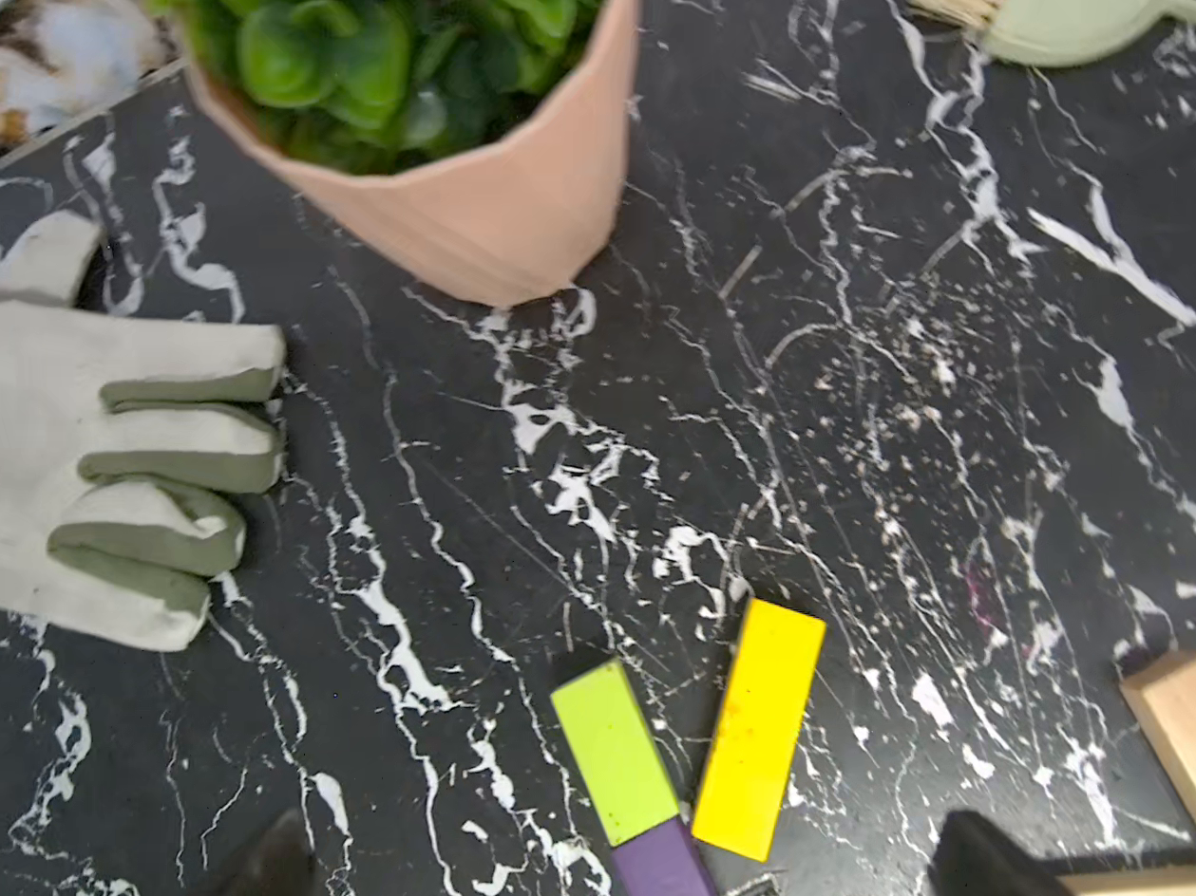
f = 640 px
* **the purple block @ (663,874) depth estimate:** 24.7 centimeters.
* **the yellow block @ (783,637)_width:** 3.1 centimeters.
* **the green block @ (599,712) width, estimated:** 3.1 centimeters.
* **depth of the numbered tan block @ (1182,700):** 24.0 centimeters.
